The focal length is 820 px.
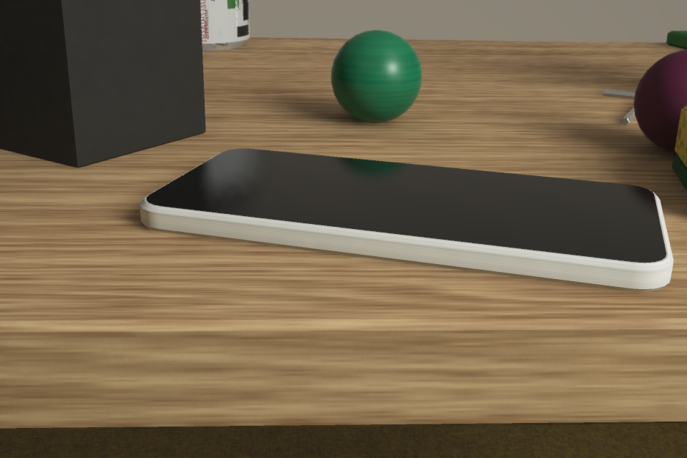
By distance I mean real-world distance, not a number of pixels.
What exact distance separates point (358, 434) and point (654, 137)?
1.356 m

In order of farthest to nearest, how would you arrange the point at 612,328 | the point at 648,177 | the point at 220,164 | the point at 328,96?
the point at 328,96
the point at 648,177
the point at 220,164
the point at 612,328

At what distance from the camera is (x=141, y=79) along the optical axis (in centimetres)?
32.6

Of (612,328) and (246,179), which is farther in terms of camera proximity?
(246,179)

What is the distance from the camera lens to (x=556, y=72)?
0.537 m

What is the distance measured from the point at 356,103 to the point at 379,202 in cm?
13.1

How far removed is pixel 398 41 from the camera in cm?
37.1

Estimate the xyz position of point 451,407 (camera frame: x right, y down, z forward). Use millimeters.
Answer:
(27, 44, 202)

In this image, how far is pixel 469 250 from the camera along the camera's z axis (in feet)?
0.719

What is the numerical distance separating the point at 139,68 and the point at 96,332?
0.529 ft

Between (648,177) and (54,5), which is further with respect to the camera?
(648,177)

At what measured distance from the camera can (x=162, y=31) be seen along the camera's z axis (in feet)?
1.082

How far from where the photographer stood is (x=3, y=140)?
0.329 m

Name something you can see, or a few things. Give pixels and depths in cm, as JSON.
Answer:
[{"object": "phone", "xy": [424, 216], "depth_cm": 23.9}]

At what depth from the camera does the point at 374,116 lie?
37.6 centimetres

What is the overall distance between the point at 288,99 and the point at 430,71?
0.433 feet

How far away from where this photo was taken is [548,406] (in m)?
0.203

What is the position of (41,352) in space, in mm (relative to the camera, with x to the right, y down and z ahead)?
(-71, 29, 191)
